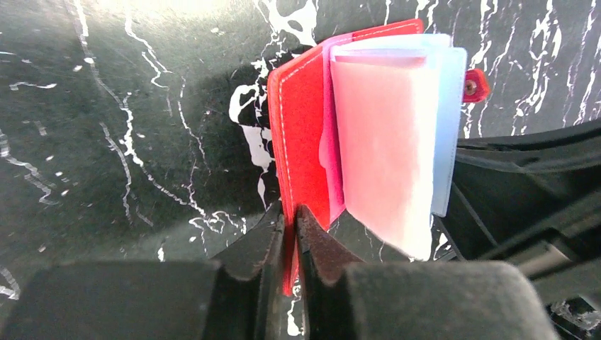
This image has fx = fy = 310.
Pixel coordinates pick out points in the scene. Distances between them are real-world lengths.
point (x=287, y=324) ↔ point (x=215, y=252) distance	10.1 centimeters.
viewer distance to point (x=425, y=97)	11.1 centimeters.
camera distance point (x=287, y=324) minus point (x=435, y=85)	13.3 centimeters.
point (x=435, y=85)–point (x=425, y=97) distance	0.5 centimeters.
